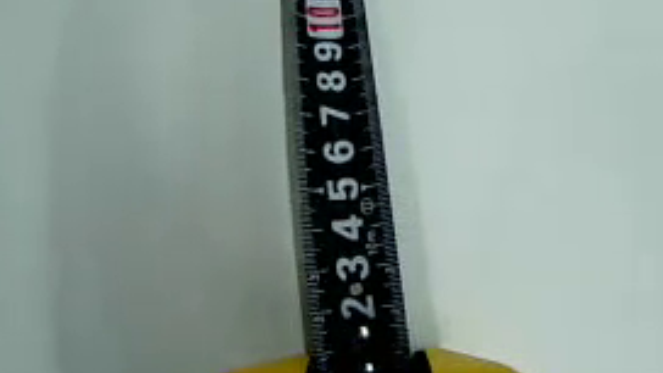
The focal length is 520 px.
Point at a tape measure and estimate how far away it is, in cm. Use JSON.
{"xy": [352, 291], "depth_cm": 11.3}
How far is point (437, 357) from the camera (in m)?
0.102
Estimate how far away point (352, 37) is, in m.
0.140
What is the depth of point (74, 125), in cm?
15.1
